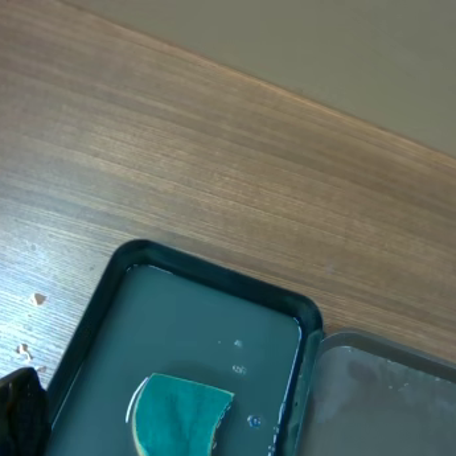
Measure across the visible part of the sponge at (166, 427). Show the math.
Real span ≈ 6.4 cm
Opposite edges: (130, 418), (213, 440)
Span in the image = √((213 - 130)² + (440 - 418)²) = 86 px
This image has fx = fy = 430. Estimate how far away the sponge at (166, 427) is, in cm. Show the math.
Depth = focal length · real span / span in the image = 430 · 6.4 / 86 = 32.0 cm
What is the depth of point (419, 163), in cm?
52.5
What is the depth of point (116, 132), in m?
0.454
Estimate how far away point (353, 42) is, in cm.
45.9
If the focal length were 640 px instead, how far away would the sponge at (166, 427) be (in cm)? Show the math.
Depth = focal length · real span / span in the image = 640 · 6.4 / 86 = 47.6 cm
